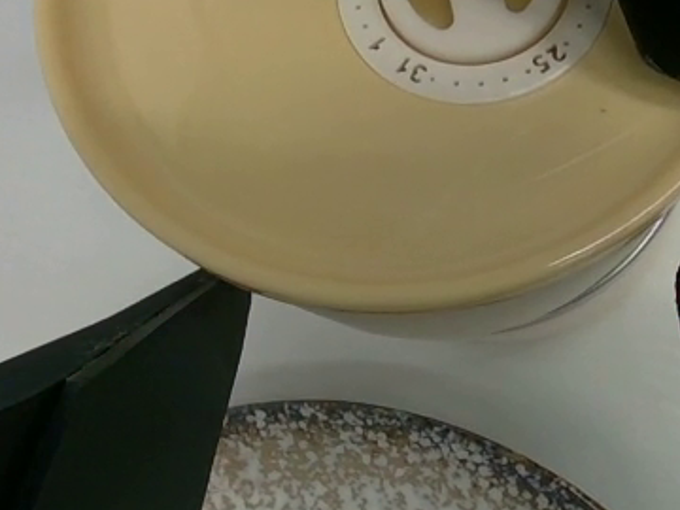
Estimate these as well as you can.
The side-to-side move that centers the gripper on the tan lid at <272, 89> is 1.1 inches to the left.
